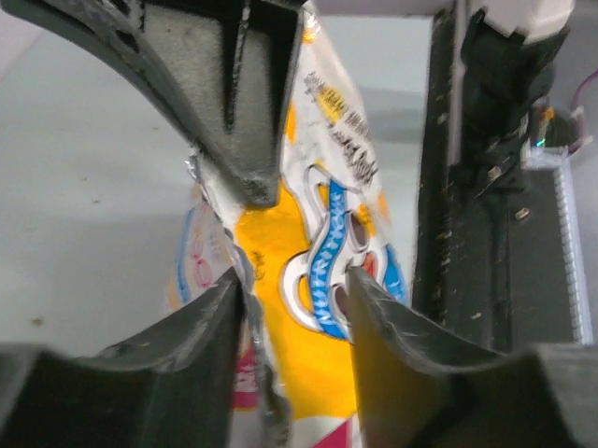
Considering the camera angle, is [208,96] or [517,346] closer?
[208,96]

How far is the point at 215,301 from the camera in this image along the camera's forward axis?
0.352 ft

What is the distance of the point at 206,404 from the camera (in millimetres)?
89

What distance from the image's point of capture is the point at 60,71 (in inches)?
26.85

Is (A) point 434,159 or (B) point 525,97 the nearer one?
(B) point 525,97

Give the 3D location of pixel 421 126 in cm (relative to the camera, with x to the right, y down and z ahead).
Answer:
(16.0, -12.7, 52.2)

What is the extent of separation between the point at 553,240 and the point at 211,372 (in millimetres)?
419

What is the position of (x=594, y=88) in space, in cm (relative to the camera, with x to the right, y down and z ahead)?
(38.3, -17.6, 51.2)

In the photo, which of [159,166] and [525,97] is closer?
[525,97]

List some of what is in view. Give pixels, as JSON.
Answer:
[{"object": "bag", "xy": [316, 281]}]

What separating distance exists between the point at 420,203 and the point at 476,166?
0.244 feet

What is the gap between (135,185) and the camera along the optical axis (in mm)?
521

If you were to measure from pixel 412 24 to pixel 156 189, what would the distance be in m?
0.474

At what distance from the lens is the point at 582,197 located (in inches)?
16.96

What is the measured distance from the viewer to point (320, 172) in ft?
0.707

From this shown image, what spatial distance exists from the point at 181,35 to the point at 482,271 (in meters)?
0.361

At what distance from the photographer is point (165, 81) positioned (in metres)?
0.139

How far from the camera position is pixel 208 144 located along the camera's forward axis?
5.87 inches
